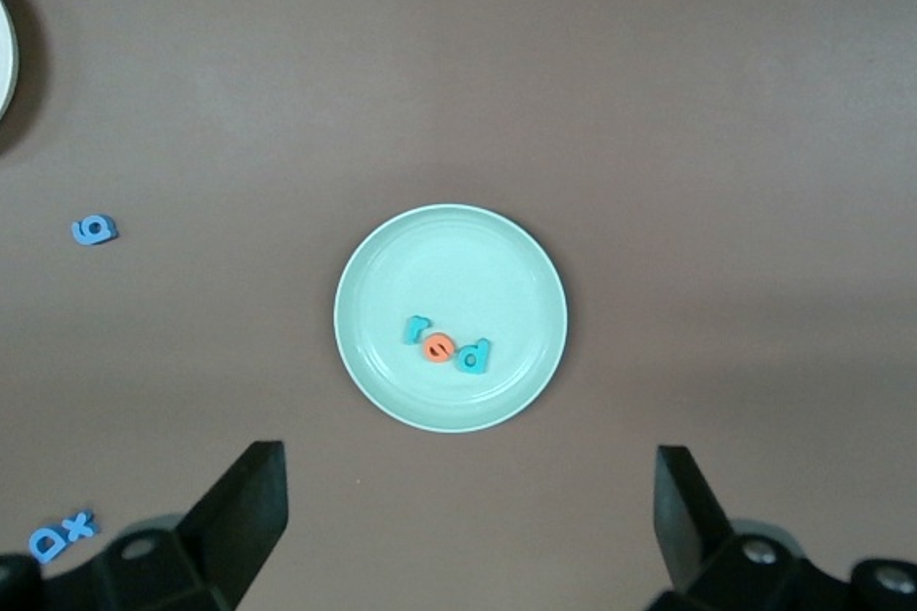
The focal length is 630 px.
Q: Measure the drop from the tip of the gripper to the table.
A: 392 mm
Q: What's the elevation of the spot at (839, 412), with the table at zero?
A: 0 mm
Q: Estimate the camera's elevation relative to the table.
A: 549 mm
